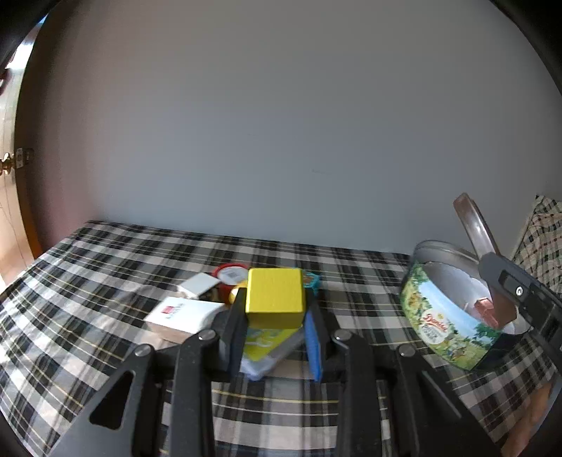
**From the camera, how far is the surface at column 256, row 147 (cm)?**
33.3

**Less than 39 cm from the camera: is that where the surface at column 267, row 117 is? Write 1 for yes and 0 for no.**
1

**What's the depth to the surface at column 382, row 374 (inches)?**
2.3

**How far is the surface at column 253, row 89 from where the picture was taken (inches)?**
11.2

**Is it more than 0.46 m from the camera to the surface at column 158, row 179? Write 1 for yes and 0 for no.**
0

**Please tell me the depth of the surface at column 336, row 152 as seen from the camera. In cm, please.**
33.0

